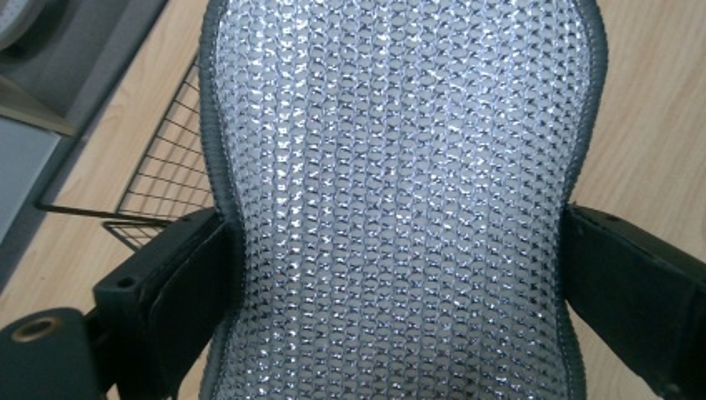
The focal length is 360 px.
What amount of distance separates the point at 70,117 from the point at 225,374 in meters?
1.486

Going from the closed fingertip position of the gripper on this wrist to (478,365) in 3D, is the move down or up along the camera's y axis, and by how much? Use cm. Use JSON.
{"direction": "down", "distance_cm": 3.0}

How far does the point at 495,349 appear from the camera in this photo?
0.081 metres

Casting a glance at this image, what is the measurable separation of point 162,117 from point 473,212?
0.996 feet

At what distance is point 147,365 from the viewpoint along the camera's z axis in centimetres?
5.9

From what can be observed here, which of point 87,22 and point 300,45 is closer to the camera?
point 300,45

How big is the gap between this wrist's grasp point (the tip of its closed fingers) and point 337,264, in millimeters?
38

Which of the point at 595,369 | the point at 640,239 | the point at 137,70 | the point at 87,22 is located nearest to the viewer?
the point at 640,239

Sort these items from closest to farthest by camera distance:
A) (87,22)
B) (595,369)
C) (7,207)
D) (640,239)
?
(640,239), (595,369), (7,207), (87,22)

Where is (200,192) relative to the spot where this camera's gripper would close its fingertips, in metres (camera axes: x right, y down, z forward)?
(-0.142, -0.014, 0.199)

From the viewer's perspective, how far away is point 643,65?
21.6 cm

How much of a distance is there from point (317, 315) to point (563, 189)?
0.203ft

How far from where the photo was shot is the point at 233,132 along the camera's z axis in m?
0.077

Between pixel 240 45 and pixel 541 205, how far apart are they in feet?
0.242

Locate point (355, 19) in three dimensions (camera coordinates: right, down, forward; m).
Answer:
(0.000, -0.038, 0.075)

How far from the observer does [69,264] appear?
0.341 meters

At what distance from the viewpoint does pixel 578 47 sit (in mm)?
77

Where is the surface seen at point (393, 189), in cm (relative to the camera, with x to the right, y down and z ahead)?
(0.9, -0.2, 7.7)

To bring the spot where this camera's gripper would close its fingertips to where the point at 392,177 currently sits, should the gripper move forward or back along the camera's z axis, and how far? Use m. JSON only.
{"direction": "back", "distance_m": 0.036}

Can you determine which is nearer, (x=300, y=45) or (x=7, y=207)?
(x=300, y=45)

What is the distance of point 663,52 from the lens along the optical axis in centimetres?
21.4

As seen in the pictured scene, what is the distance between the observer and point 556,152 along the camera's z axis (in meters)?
0.079

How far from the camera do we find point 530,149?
0.255 ft

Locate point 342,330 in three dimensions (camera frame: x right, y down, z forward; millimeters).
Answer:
(-2, 28, 79)

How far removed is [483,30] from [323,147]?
41 millimetres

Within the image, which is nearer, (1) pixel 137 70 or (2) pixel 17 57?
(1) pixel 137 70
